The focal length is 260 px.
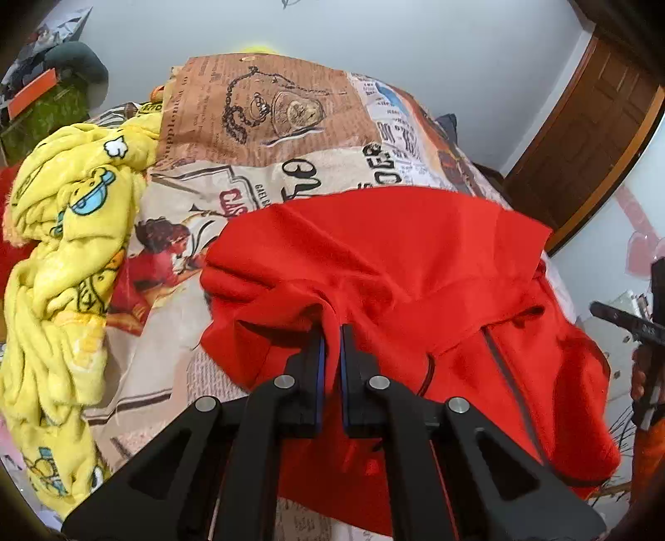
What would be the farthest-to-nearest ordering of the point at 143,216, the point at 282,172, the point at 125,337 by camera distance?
the point at 282,172 > the point at 143,216 > the point at 125,337

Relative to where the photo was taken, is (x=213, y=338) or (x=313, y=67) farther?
(x=313, y=67)

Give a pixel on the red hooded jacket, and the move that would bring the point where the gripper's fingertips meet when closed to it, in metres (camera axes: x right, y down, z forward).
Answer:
(398,266), offset (0.060, -0.037, 0.098)

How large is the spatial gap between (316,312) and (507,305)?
0.238 metres

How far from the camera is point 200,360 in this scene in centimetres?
18.8

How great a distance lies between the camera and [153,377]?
17.1cm

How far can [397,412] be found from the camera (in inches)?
2.39

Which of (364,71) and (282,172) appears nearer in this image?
(282,172)

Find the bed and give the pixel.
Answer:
(174, 374)

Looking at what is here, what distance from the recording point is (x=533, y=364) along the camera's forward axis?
0.627ft

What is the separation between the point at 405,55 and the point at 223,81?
1160mm

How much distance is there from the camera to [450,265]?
0.759 ft

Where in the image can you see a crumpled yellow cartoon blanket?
(62, 258)

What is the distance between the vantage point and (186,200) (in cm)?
32.3

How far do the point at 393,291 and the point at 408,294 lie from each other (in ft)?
0.053

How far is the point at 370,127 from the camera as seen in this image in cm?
41.5

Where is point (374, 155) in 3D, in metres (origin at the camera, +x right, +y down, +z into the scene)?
(0.068, -0.184, 0.385)

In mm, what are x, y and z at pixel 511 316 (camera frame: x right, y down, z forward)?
(200, 53, 232)

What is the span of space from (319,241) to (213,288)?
112 millimetres

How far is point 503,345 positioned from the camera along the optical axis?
210mm
